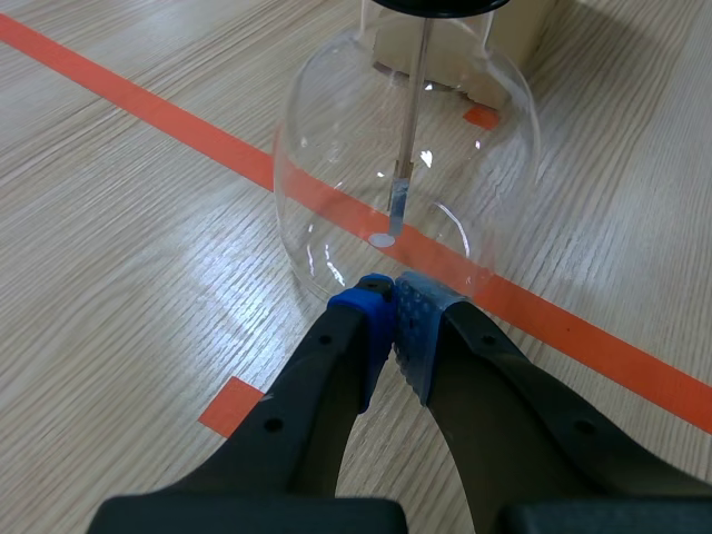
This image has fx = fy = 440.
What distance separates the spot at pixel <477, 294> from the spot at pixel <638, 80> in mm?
216 mm.

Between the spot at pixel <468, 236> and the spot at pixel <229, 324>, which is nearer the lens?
The spot at pixel <229, 324>.

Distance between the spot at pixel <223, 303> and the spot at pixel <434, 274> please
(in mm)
92 mm.

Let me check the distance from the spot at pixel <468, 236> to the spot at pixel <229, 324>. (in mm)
116 mm.

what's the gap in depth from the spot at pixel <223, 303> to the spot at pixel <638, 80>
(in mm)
106 mm.

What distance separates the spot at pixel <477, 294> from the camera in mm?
190 mm.

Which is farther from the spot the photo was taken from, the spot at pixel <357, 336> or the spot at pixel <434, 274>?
The spot at pixel <434, 274>.

